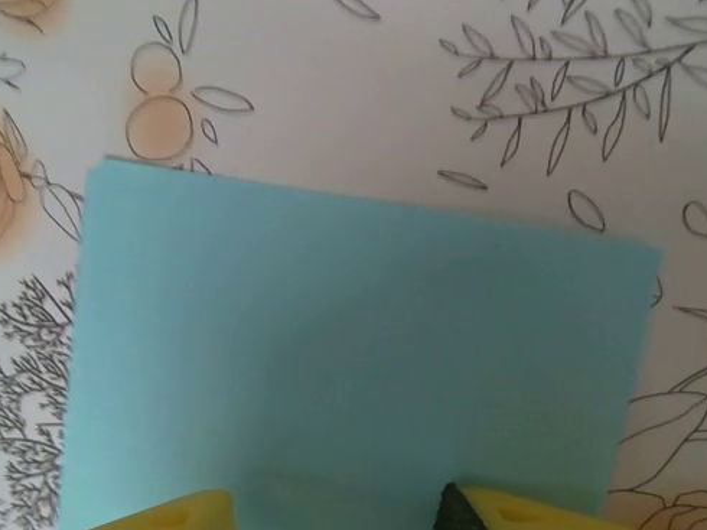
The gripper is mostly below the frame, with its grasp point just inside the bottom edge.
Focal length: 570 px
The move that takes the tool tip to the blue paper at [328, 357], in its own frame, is zero inches to the left, one inch up and zero inches forward.
